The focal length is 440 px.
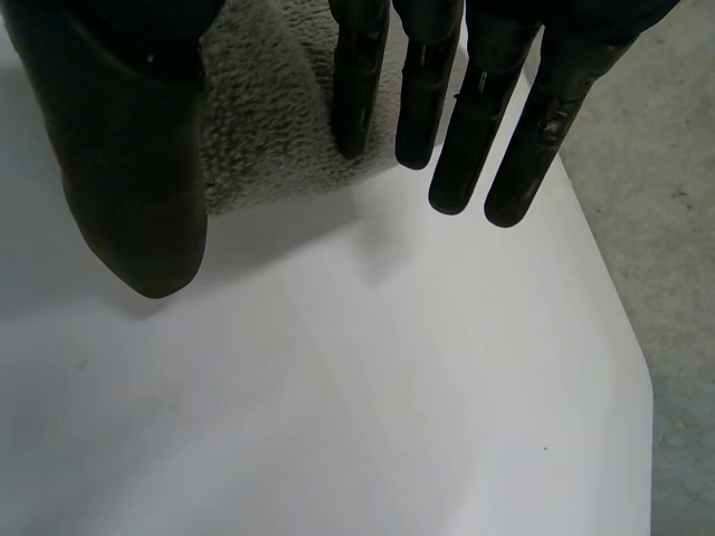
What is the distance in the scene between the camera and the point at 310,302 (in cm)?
16.4

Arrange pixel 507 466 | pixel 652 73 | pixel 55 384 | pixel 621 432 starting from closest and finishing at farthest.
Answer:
1. pixel 55 384
2. pixel 507 466
3. pixel 621 432
4. pixel 652 73

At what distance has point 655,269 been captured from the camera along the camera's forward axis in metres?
0.57

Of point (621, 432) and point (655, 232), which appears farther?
point (655, 232)

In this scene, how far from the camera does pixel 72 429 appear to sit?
0.10 metres

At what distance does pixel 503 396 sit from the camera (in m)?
0.25

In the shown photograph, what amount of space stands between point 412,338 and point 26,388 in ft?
0.48

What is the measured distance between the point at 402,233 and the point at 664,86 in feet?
1.56

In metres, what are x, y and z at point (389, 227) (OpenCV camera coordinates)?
(0.018, -0.019, 0.220)

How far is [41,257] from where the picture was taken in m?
0.10

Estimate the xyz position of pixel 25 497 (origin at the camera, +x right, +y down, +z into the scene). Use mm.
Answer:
(-67, 48, 89)

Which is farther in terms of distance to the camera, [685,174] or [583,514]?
[685,174]

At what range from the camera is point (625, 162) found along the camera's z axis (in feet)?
1.81

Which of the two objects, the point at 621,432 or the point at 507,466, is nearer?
the point at 507,466

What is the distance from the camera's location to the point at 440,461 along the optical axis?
192mm

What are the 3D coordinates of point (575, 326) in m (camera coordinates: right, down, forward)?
(0.203, 0.057, 0.399)

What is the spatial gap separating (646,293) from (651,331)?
0.06 meters

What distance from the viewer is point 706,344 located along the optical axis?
1.863 feet

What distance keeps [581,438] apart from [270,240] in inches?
11.68

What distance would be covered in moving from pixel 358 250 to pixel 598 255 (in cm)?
51.1

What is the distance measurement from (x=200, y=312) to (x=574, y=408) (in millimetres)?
312

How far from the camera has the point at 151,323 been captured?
0.12m

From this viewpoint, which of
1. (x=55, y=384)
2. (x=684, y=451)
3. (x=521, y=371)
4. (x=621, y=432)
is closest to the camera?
(x=55, y=384)
